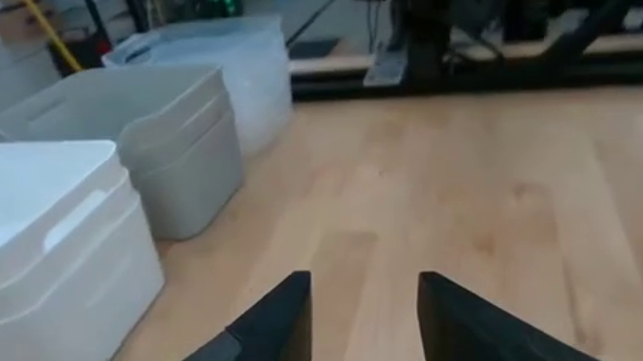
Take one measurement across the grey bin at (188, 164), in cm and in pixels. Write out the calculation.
Actual size ≈ 22.6 cm
Opposite edges: (71, 76), (239, 187)
Size in pixels = √((239 − 71)² + (187 − 76)²) = 201 px
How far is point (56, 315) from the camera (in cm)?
28.9
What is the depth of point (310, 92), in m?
0.657
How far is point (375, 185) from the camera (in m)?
0.465
